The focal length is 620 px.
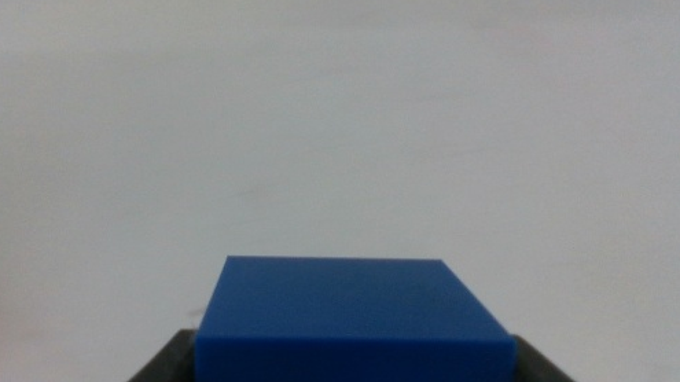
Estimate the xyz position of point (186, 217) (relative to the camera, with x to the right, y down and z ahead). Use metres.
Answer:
(-0.069, 0.012, 0.273)

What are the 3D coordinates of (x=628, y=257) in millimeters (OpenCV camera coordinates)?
(133, 31, 296)

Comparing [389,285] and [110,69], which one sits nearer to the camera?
[389,285]

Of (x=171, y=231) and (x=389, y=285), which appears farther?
(x=171, y=231)

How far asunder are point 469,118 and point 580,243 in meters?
0.077

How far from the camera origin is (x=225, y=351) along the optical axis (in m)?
0.095

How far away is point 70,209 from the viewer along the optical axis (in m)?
0.267

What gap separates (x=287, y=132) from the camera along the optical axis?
0.912 ft

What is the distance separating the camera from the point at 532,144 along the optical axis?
0.291 m

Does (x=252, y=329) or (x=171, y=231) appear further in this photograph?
(x=171, y=231)

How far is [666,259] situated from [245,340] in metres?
0.262

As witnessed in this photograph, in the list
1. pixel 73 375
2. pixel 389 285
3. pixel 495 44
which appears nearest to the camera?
pixel 389 285

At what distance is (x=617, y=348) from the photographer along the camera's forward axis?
29.5 cm

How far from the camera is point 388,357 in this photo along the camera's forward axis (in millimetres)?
97

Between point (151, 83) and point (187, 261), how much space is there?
80 mm

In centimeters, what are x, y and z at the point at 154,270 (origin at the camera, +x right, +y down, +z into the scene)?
(-8.3, 3.5, 27.1)

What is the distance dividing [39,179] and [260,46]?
0.113m

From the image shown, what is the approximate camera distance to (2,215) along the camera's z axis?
0.864 ft

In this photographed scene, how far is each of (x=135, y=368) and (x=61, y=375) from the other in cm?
3.2

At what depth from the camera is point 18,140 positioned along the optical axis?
264mm

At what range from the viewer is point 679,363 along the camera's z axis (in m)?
0.299

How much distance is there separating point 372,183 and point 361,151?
1.5 centimetres

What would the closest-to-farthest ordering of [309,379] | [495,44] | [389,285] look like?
1. [309,379]
2. [389,285]
3. [495,44]
